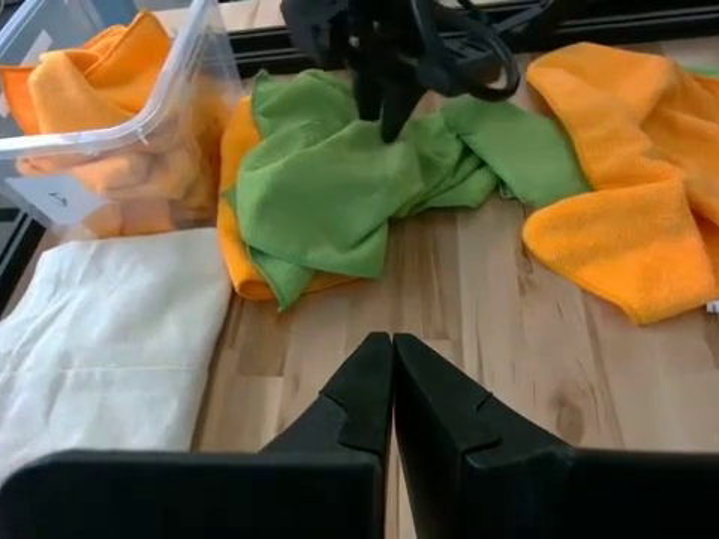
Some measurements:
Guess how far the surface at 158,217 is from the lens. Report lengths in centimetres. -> 41.6 centimetres
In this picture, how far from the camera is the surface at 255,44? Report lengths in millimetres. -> 604 millimetres
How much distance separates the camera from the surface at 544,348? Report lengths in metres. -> 0.349 metres
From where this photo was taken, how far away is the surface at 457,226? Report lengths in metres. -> 0.420 metres
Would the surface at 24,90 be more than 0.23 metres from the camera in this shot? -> Yep
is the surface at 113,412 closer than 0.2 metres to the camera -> Nope
